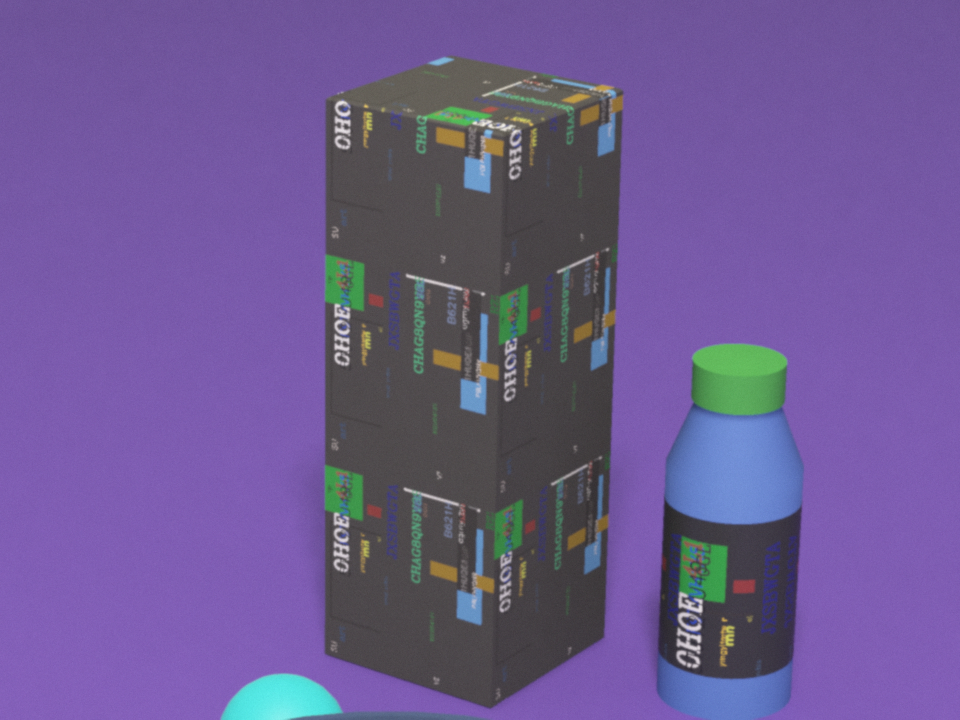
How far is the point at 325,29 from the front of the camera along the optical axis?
1866 millimetres

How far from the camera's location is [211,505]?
1.186 meters

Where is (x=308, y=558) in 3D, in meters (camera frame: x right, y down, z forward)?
(-0.062, 0.071, 1.142)

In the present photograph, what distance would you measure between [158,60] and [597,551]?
31.29 inches

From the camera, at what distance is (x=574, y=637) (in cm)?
106.5

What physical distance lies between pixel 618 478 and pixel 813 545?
0.303 feet

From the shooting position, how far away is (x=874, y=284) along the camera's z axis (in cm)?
144.3

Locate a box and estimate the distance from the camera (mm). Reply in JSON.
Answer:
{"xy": [469, 372], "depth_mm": 996}

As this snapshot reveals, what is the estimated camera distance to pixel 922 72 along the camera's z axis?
1.798 metres

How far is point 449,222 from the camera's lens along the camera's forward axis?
0.985 m

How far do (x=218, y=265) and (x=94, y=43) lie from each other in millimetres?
411

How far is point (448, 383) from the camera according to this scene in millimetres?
1003

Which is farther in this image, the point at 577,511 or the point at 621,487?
the point at 621,487

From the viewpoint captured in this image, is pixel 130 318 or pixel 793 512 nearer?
pixel 793 512

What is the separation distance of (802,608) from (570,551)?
0.341 feet

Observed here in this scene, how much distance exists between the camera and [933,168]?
1619mm

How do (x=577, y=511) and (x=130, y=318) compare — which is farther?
(x=130, y=318)

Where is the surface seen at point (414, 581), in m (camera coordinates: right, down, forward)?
(-0.021, 0.072, 1.034)
